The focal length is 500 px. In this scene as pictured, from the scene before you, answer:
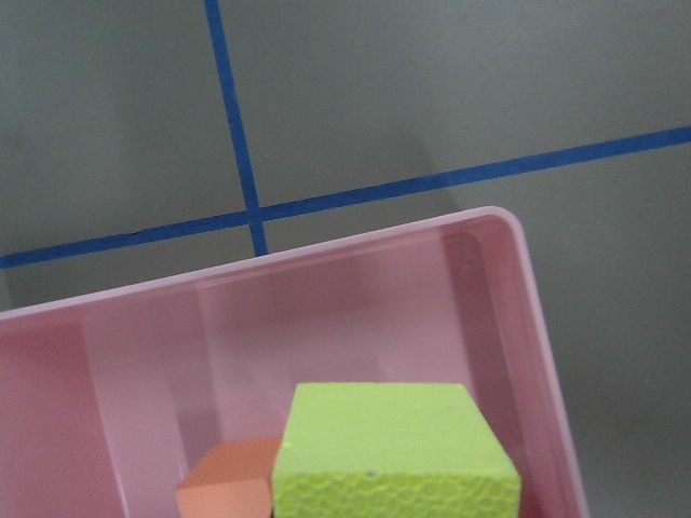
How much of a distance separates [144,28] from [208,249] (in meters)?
0.167

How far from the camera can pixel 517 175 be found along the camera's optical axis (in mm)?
322

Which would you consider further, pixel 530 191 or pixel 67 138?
pixel 67 138

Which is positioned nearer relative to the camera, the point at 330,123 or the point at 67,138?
the point at 330,123

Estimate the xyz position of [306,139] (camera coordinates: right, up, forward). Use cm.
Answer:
(-2.7, 8.1, 34.4)

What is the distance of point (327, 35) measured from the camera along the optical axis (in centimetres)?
33.7

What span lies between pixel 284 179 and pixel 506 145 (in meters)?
0.151

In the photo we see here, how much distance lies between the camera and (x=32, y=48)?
1.232 feet

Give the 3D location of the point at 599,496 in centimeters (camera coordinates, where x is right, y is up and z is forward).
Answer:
(16.7, -15.7, 32.5)

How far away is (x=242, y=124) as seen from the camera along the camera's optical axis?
0.351 m

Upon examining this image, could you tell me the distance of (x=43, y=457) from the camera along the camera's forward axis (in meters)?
0.326

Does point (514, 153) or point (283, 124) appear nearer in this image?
point (514, 153)

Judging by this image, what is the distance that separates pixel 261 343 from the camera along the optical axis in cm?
35.4

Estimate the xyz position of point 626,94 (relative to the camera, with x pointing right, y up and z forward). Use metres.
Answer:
(0.174, 0.101, 0.308)

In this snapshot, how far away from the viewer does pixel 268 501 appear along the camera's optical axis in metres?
0.291

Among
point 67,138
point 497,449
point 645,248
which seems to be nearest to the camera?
point 497,449

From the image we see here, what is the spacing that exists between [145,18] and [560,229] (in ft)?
1.065

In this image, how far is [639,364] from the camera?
0.317 metres

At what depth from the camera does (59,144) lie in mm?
376

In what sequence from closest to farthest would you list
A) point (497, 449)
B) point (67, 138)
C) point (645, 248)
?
point (497, 449), point (645, 248), point (67, 138)

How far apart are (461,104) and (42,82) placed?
311mm

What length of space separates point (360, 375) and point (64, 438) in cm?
21.0

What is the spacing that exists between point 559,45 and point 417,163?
11.4 cm
